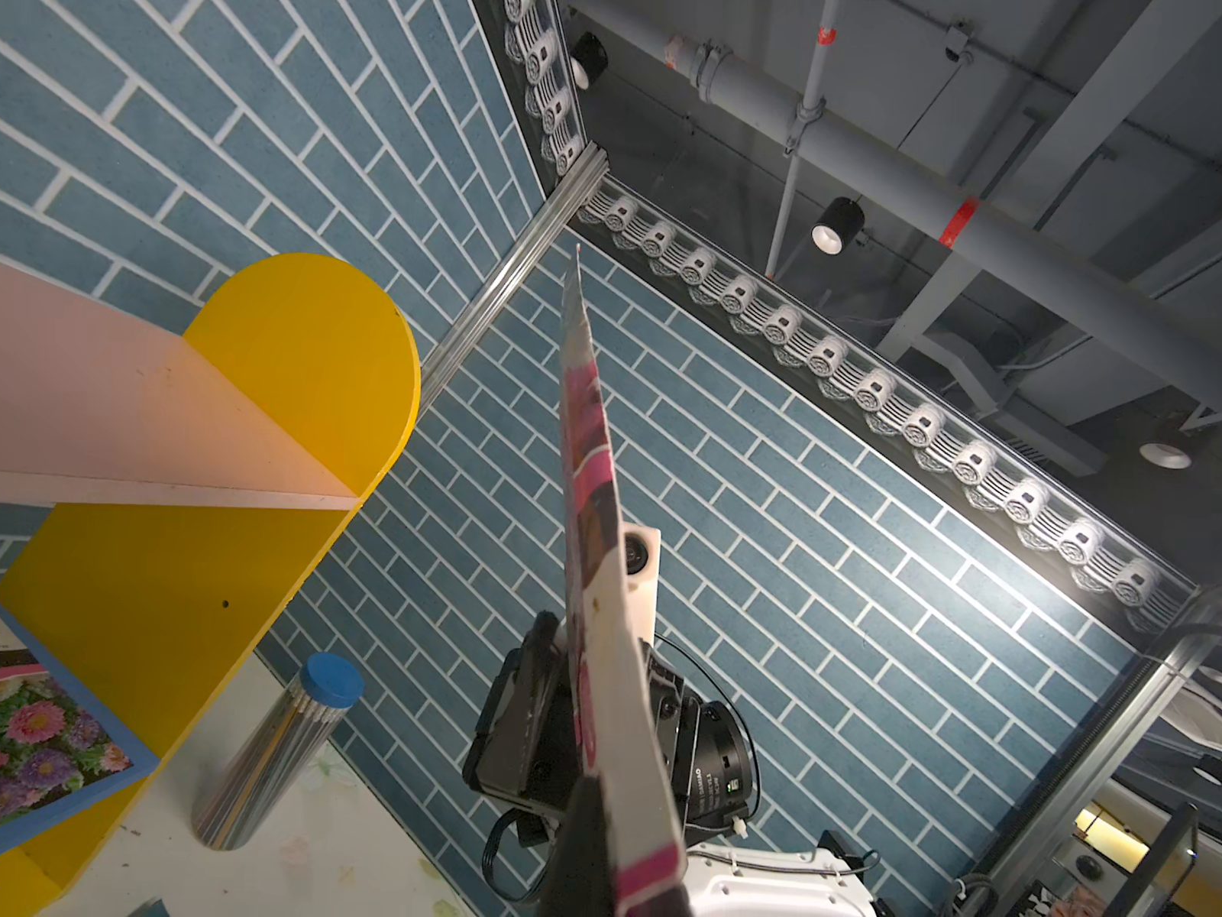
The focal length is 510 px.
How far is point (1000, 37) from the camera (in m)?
2.108
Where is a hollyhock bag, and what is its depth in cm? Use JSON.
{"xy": [11, 750], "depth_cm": 35.1}
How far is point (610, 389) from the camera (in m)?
0.805
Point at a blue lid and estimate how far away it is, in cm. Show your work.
Position in the image: (331, 679)
Edges: (304, 664), (359, 697)
Span in the image = √((359 − 304)² + (697 − 664)²) = 64 px
Physical span ≈ 6.5 cm
Depth = focal length × physical span ÷ span in the image = 510 × 6.5 ÷ 64 = 51.8 cm
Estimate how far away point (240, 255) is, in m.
0.514
